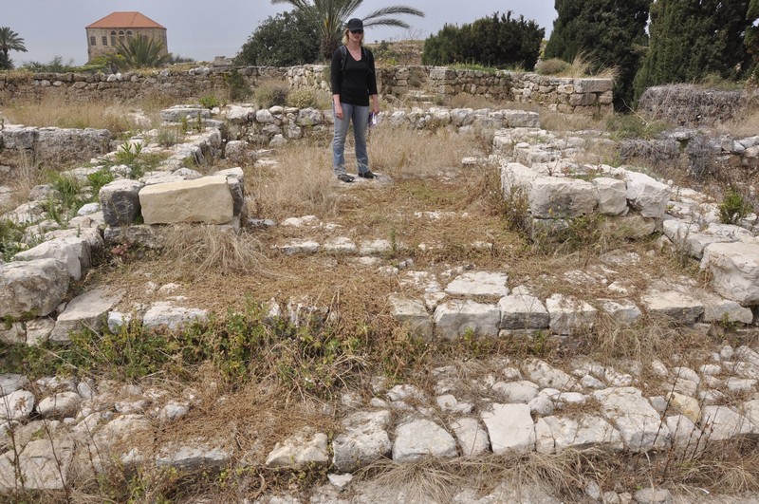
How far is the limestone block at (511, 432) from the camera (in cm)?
285.0
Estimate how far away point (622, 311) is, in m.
3.559
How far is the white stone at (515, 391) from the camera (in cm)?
315.8
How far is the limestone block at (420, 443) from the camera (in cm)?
275.2
